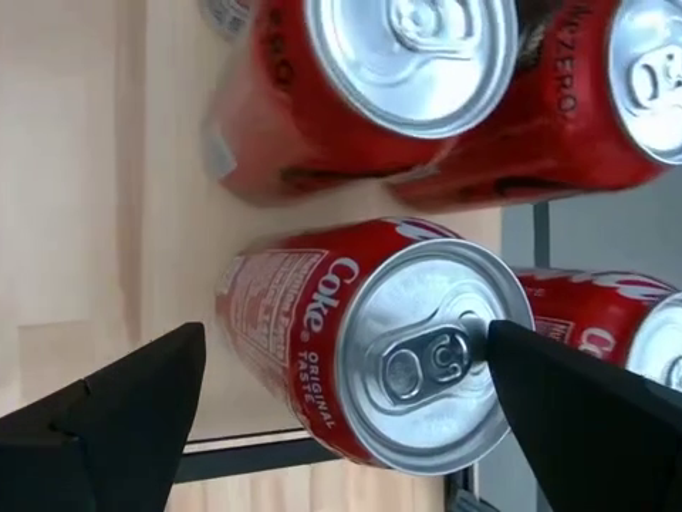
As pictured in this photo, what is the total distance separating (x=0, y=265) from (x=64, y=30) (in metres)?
0.165

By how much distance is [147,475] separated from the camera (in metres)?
0.075

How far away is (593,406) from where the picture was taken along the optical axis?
0.250 ft

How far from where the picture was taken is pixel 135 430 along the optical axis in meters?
0.070

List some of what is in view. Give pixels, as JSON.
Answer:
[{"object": "red Coke can", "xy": [375, 349]}]

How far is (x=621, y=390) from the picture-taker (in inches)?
2.89

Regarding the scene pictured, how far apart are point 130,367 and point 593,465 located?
78 millimetres

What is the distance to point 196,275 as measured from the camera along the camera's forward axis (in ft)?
1.112

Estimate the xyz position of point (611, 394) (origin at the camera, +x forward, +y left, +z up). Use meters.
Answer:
(0.072, -0.041, -0.021)

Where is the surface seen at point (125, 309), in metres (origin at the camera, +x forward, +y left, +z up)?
(0.319, 0.154, -0.038)

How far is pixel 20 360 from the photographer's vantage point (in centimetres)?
29.3

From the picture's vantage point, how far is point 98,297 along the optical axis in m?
0.312

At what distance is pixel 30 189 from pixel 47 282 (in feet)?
0.206

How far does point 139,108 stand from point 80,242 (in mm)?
104

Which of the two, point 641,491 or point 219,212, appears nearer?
point 641,491

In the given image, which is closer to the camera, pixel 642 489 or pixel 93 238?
pixel 642 489

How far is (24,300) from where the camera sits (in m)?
0.294

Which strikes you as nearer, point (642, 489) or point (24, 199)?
point (642, 489)
